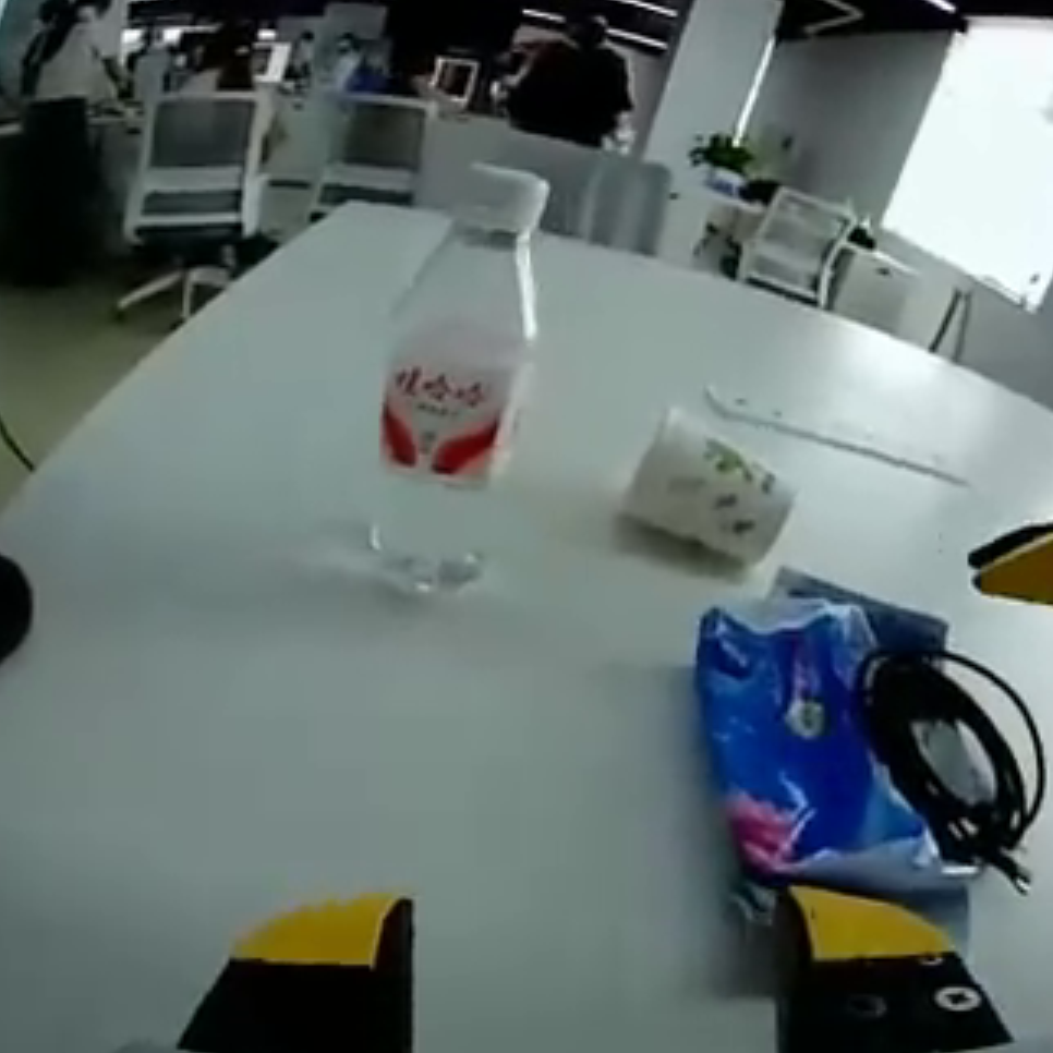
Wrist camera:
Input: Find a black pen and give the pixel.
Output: not found
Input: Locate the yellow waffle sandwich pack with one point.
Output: no yellow waffle sandwich pack visible
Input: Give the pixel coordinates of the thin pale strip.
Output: column 838, row 433
